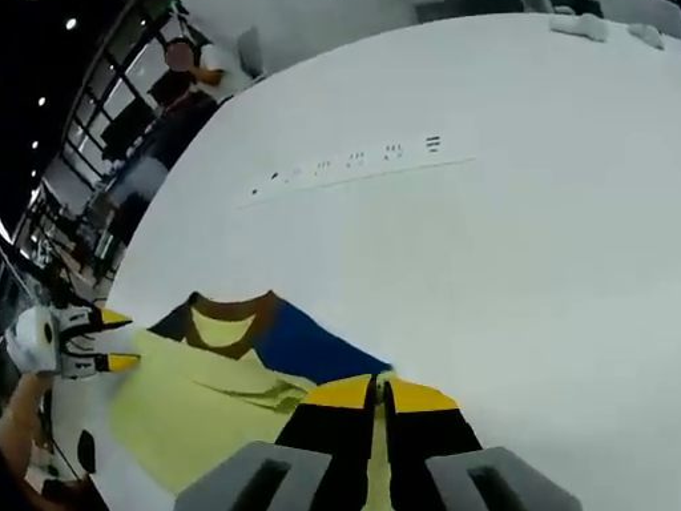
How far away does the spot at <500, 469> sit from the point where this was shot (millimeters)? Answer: 42 millimeters.
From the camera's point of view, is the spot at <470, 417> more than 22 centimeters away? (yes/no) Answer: No.
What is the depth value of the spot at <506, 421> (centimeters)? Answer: 11.5 centimeters.
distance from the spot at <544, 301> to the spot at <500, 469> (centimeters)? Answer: 13.2 centimeters.
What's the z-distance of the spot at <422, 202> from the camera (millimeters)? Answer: 220 millimeters.
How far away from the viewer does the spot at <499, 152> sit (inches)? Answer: 8.3 inches.
